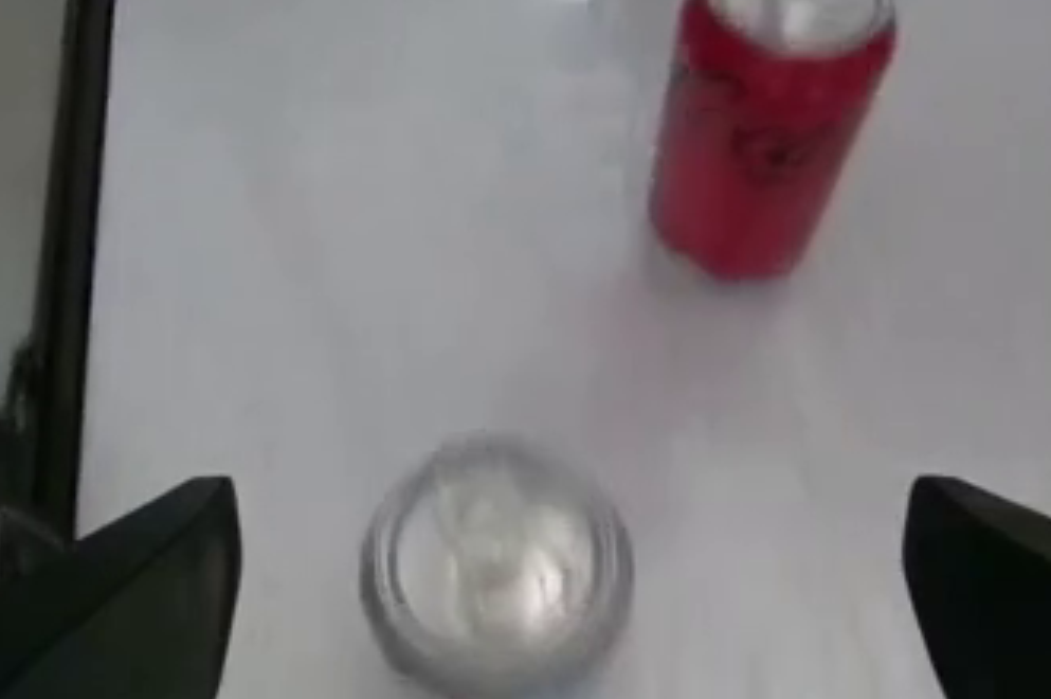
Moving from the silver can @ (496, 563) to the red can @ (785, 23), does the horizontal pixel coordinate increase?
yes
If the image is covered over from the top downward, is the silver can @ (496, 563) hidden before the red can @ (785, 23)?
no
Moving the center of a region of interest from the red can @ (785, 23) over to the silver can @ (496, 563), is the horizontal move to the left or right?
left
